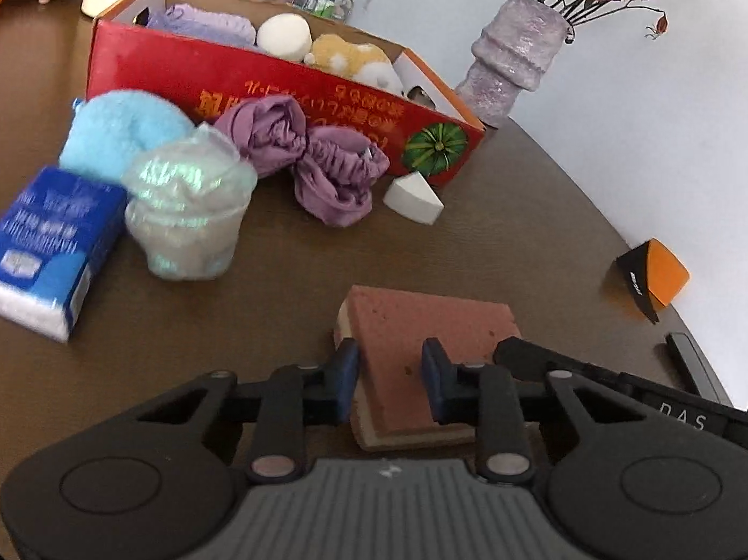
Input: Suppose the image is cut in two down the middle and only the right piece is saved. Is the purple vase in the saved piece?
Output: Yes
Input: Under the rule 'ignore the blue fluffy ball unless it is the nearer of it and the purple vase to the lens', is the blue fluffy ball ignored?
Output: No
Input: Seen from the reverse side of a transparent slide of this photo, which side of the blue fluffy ball is the purple vase on: right or left?
Output: Left
Input: If the white wedge sponge tows the blue fluffy ball behind it, which way is the pair heading in the image, right or left?
Output: Right
Input: With +z pointing forward from the camera, does the purple vase have the lesser z coordinate compared with the blue fluffy ball?
Output: No
